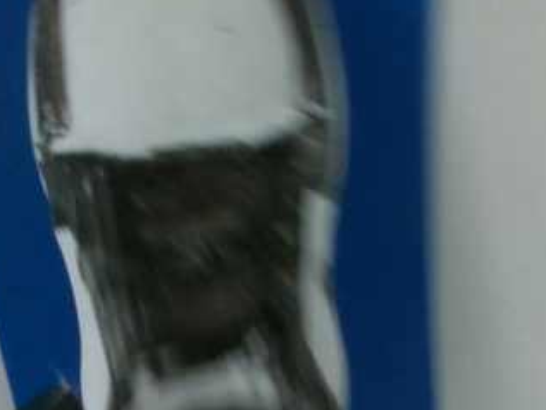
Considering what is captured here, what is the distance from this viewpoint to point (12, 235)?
17.0 centimetres

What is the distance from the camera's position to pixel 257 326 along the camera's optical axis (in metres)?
0.123

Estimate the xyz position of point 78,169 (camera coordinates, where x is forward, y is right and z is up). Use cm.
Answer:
(12.0, -3.0, 0.5)

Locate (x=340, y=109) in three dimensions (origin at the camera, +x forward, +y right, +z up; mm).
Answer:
(172, 15, 21)

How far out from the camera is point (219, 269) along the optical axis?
121mm

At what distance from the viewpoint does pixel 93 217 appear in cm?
12.1

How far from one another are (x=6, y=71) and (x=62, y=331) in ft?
0.194

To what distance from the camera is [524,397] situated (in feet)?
0.605

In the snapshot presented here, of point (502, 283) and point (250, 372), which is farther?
point (502, 283)

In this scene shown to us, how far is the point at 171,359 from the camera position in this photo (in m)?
0.119

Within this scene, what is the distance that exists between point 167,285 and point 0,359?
0.077 metres

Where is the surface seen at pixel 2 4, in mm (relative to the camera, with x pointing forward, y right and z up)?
(157, -54, 40)

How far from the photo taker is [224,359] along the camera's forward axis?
0.120 m

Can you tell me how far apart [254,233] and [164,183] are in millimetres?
16

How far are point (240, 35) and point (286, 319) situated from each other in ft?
0.150

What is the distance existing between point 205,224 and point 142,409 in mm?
30

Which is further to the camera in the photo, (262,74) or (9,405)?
(9,405)

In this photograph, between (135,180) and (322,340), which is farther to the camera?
(322,340)

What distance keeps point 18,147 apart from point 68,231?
1.89 inches

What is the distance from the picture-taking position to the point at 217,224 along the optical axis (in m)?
0.121

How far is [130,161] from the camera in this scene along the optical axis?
11.9 centimetres
